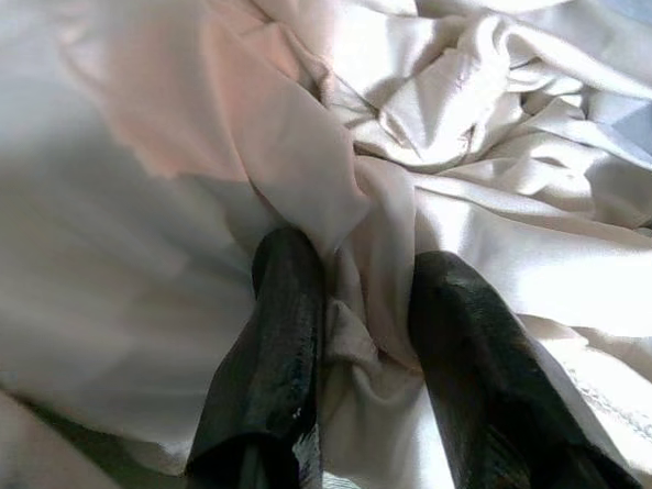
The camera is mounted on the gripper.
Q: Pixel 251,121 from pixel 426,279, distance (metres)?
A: approximately 0.053 metres
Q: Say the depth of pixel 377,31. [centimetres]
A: approximately 10.9 centimetres
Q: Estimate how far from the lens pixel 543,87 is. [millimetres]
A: approximately 121 millimetres
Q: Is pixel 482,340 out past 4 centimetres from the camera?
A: yes
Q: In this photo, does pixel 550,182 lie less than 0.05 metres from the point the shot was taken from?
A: no
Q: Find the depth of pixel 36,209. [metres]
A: approximately 0.099 metres
